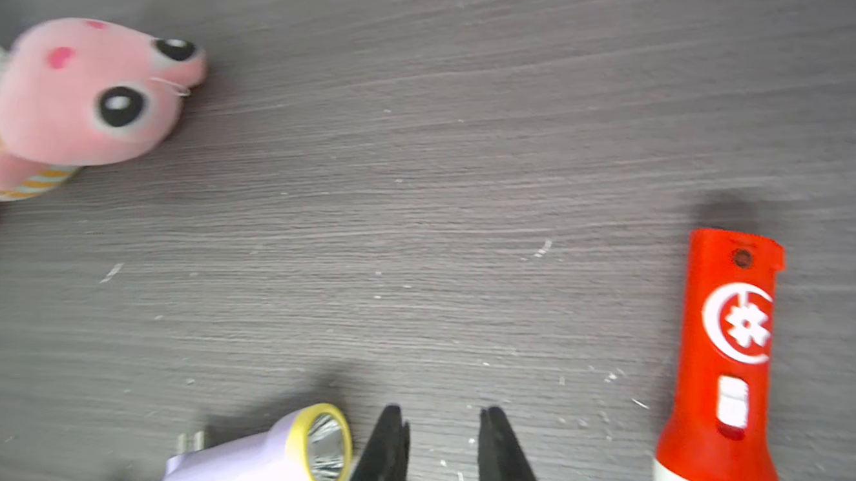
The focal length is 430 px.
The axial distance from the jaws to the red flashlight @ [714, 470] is 4.9 cm.
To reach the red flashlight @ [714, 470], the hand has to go right.
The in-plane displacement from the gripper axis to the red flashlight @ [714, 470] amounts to 10.8 cm to the right and 9.4 cm down.
